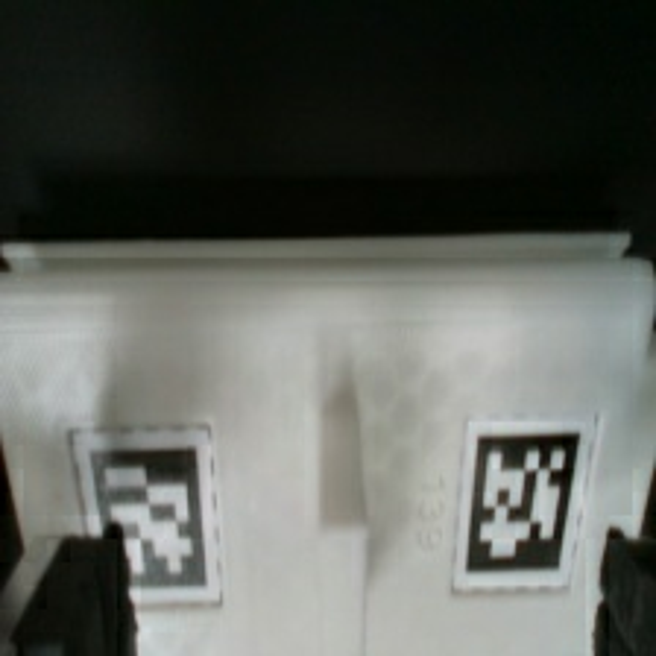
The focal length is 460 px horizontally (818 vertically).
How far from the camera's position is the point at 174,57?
0.081 m

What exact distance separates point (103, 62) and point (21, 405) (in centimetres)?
3.8

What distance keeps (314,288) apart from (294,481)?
0.077ft

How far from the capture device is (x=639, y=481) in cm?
9.4

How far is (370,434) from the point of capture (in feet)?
0.290

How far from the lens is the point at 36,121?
83 millimetres

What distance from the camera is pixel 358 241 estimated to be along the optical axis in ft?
0.285

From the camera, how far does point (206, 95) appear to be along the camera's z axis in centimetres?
8.3

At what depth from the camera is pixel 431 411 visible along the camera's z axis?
0.288 ft

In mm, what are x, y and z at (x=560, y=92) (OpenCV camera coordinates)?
(42, -24, 85)

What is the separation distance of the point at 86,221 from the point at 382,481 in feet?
0.208

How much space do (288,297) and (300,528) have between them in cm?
2.9

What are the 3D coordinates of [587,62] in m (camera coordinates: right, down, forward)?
(0.046, -0.027, 0.084)

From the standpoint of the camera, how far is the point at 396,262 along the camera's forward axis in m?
0.084

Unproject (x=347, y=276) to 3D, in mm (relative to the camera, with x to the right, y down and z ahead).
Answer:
(3, -5, 82)

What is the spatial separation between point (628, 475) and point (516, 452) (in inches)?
0.93

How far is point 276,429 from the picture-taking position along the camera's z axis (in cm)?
8.8

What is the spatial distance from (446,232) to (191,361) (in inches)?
2.00
